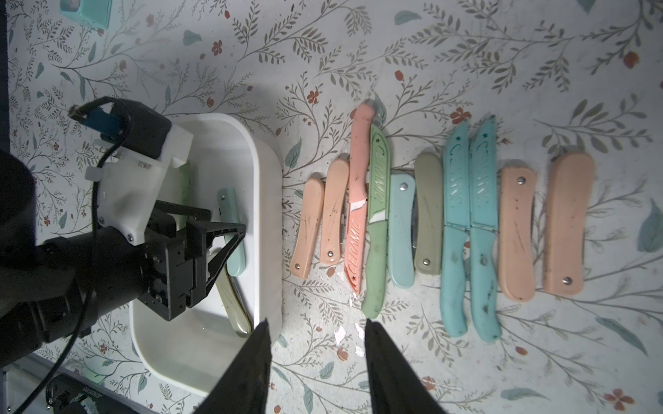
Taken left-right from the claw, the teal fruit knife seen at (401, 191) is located 3 in to the right.
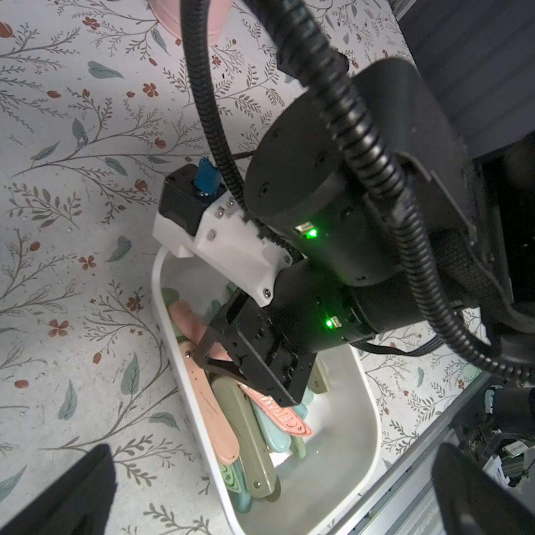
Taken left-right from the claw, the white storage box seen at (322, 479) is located 2 in to the right.
